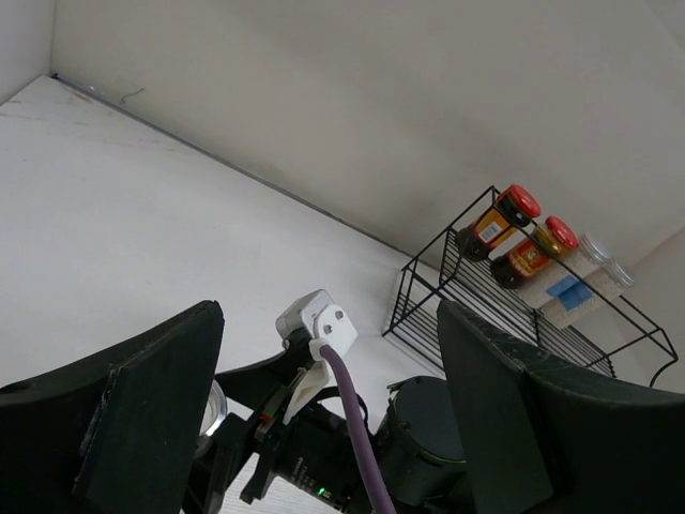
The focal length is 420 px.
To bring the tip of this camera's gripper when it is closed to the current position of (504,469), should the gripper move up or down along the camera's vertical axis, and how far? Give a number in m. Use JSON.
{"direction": "down", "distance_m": 0.027}

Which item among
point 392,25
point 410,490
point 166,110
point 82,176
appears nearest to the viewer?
point 410,490

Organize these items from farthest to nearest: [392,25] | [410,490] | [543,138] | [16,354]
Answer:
[543,138] → [392,25] → [16,354] → [410,490]

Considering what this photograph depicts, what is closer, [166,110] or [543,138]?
[166,110]

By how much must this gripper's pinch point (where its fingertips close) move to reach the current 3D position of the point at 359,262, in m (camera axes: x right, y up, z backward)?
(0.031, 0.016, -0.630)

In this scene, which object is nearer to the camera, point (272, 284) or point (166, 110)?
point (272, 284)

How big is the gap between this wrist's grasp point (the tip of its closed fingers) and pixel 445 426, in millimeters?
131

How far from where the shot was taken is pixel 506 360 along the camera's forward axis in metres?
0.089

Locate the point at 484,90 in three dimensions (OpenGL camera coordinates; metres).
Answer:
(0.226, 0.281, -0.678)

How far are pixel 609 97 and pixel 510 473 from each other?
0.803 metres

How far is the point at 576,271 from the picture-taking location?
67.9cm

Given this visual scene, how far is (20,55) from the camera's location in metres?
0.542

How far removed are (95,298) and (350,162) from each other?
0.477 meters

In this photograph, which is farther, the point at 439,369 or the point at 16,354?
the point at 439,369

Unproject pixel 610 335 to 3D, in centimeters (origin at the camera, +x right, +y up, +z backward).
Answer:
(60.6, -16.6, -94.8)

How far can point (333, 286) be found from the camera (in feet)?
2.285

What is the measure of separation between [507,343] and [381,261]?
725 mm

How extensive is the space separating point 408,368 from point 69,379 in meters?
0.637

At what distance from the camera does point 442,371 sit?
2.373ft

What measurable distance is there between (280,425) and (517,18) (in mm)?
639

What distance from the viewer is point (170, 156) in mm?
658

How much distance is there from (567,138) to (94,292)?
77.9 cm

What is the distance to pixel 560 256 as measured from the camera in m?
0.670

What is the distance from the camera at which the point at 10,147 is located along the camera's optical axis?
1.658 feet

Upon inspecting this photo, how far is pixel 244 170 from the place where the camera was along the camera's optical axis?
76.2 cm

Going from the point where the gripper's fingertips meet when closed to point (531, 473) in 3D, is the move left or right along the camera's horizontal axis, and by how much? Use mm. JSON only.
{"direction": "right", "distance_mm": 39}

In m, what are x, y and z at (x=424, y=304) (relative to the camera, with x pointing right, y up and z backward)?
(0.153, -0.081, -0.816)
